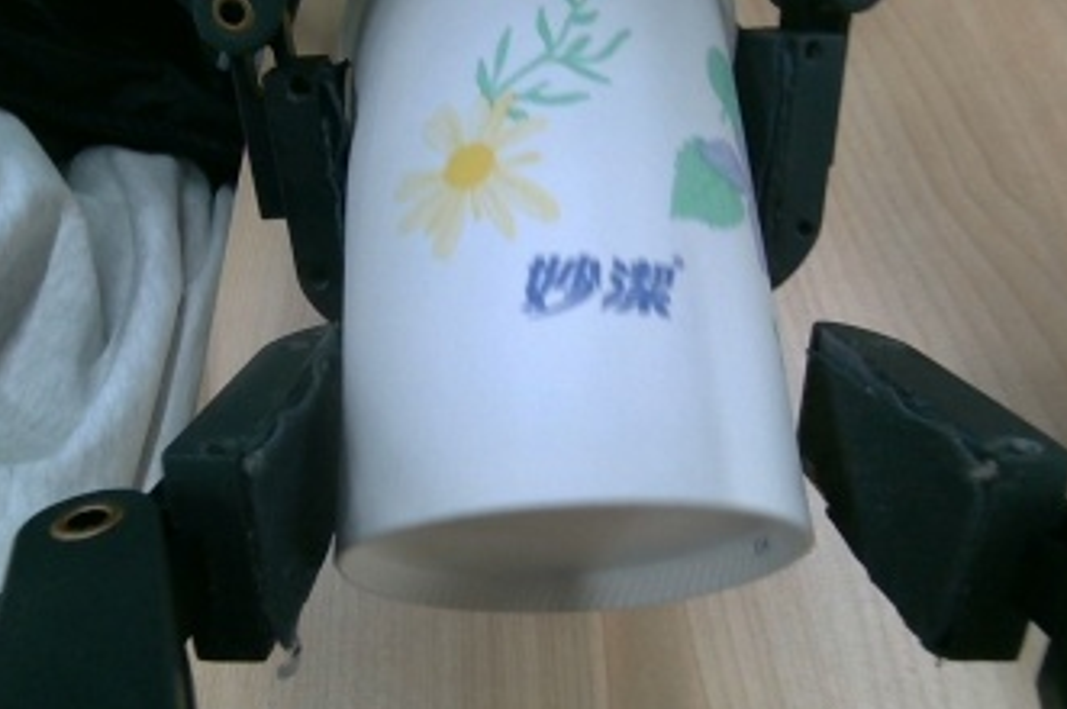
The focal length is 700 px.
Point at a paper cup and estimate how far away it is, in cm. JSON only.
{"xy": [572, 481], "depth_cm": 6.0}
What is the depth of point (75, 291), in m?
0.22
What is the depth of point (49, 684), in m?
0.05
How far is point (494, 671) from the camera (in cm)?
16.8
